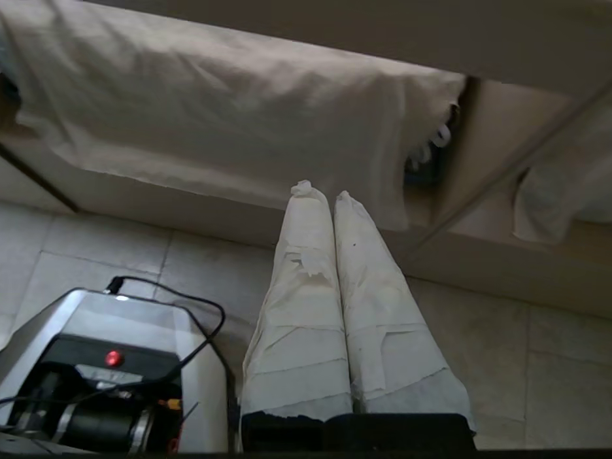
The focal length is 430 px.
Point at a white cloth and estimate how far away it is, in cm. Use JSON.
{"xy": [183, 105], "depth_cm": 68.8}
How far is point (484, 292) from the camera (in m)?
1.106
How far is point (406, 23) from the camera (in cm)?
33.4
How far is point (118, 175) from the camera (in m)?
0.767
